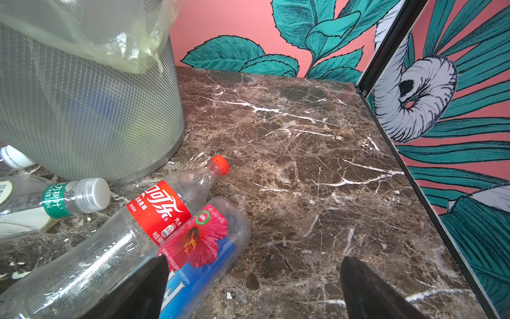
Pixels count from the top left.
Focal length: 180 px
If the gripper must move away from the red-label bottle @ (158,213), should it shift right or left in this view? right
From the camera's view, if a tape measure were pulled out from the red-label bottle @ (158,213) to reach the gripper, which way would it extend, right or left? right
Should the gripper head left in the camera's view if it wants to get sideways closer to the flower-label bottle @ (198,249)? yes
